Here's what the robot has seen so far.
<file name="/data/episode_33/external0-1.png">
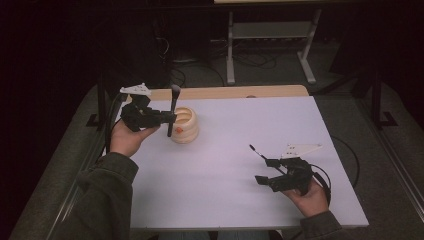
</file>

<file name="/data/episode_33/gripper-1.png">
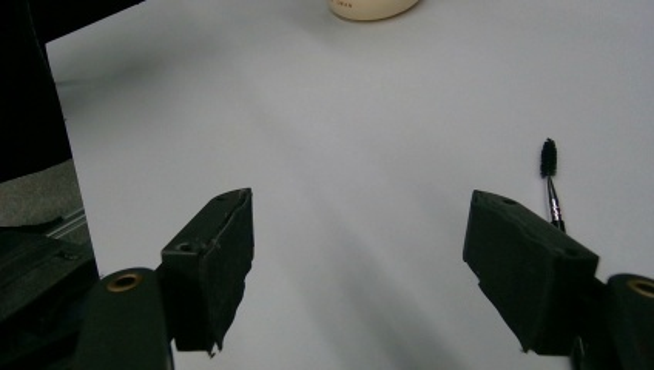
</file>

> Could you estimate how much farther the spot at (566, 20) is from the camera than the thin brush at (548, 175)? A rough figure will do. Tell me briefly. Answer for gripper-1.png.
The gap is 0.08 m.
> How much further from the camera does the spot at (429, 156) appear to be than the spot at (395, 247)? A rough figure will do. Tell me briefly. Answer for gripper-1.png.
Around 0.03 m deeper.
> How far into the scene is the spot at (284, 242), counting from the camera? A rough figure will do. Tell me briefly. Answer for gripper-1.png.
I'd estimate 0.20 m.
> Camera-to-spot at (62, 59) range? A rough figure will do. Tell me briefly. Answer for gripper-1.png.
The spot at (62, 59) sits about 0.41 m away.
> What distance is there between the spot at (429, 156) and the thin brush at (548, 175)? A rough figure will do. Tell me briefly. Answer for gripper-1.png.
The distance is about 0.06 m.
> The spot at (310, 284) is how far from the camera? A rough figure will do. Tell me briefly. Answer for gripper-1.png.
0.18 m from the camera.
